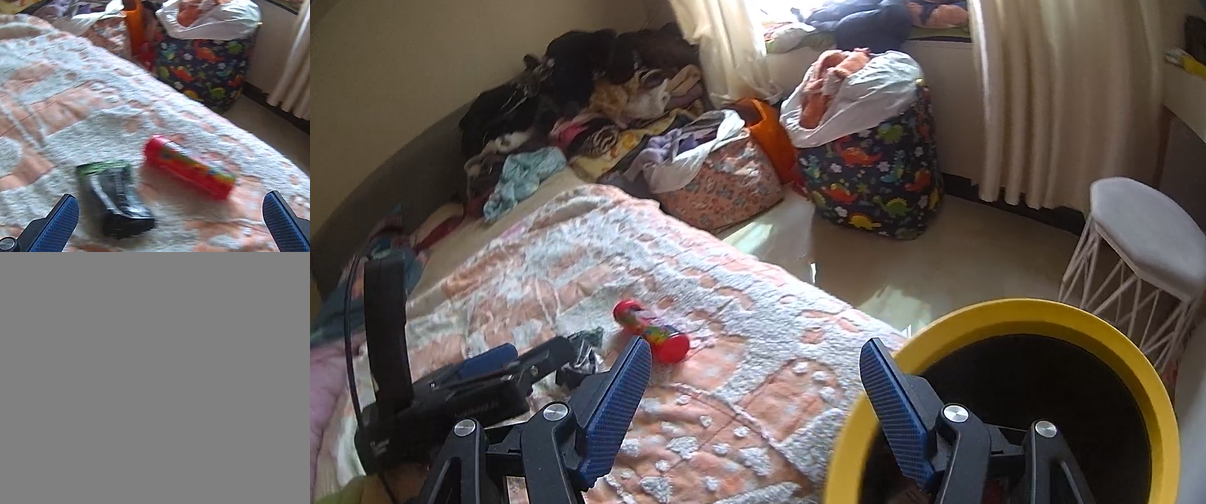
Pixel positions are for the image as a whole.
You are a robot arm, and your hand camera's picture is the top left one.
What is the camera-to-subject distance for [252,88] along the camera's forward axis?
1.342m

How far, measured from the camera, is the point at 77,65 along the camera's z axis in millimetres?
337

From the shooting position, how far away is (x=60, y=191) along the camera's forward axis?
0.181 metres

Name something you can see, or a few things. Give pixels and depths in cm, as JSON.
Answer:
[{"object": "black-and-green wrapper", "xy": [114, 197], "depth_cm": 17.1}, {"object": "red candy tube", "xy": [190, 172], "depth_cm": 20.4}]

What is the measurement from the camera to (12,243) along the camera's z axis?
6.4 centimetres

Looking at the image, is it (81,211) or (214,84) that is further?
(214,84)

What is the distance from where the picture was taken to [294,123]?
125.2 cm

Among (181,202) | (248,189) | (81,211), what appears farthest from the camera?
(248,189)

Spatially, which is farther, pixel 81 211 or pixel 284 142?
pixel 284 142

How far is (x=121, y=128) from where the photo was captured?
0.252m

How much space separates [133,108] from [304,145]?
4.146 ft

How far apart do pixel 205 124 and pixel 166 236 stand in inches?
6.45

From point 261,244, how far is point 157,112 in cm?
19.1

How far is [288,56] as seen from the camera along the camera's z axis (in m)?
1.035

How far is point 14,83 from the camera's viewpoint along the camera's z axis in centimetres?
28.3

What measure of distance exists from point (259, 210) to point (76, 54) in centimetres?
36.5

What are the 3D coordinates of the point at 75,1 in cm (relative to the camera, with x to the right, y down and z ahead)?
(-46.7, -72.6, 112.4)

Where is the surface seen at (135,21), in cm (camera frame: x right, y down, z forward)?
(-13.3, -67.4, 135.7)
